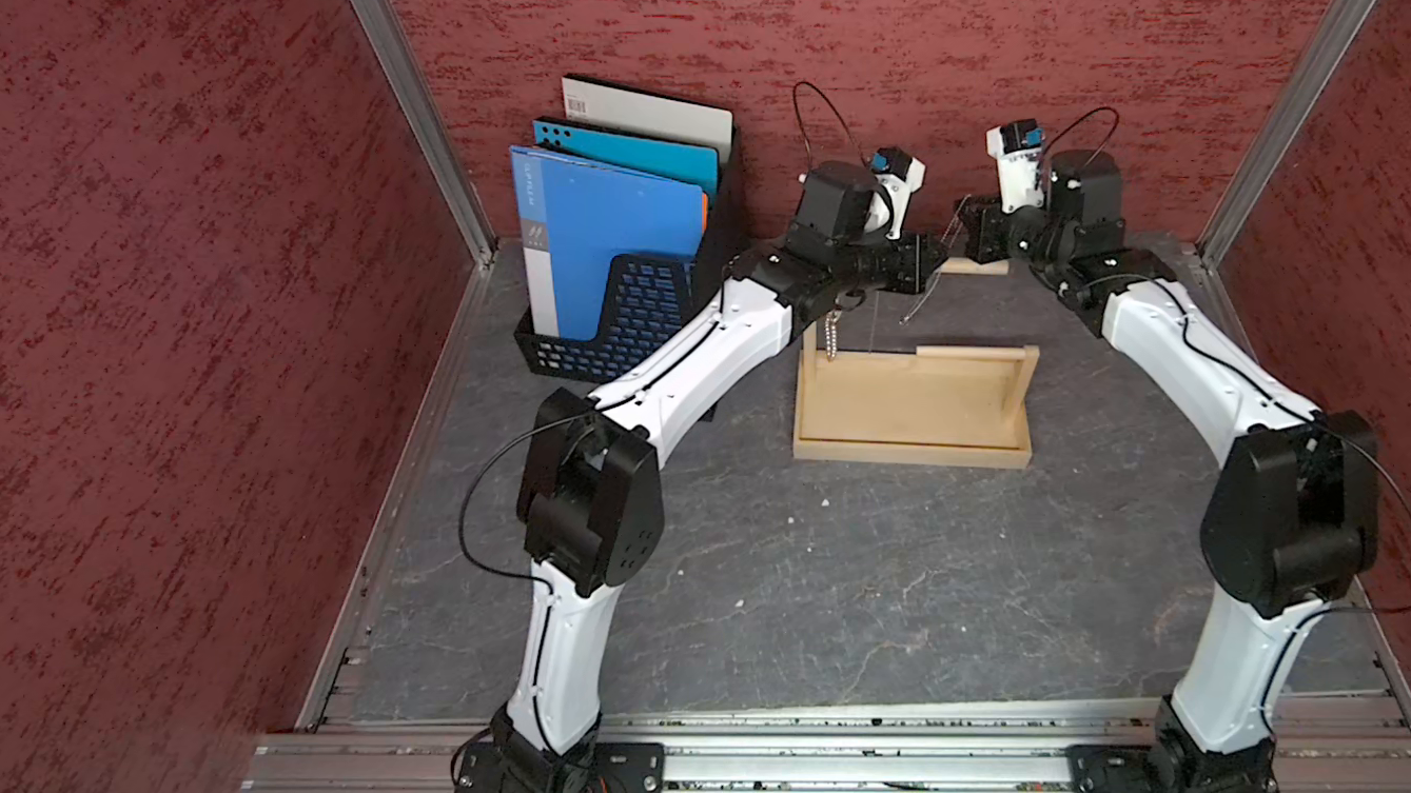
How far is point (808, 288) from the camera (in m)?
0.648
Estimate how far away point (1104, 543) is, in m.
0.921
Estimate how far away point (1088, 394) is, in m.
1.059
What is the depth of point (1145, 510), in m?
0.954
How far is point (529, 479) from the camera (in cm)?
55.0
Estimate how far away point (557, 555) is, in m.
0.577
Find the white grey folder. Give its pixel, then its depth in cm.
(643, 115), 99.7 cm
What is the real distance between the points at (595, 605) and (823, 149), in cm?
73.9
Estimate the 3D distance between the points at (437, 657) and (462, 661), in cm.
2.7
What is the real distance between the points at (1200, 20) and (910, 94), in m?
0.375
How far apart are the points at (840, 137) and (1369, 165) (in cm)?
66.8
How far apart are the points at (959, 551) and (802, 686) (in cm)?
24.0
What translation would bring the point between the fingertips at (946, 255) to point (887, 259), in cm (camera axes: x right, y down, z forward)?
-7.5, 1.2, -9.2
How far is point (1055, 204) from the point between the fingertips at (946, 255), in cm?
16.1
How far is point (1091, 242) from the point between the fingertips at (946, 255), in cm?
18.3
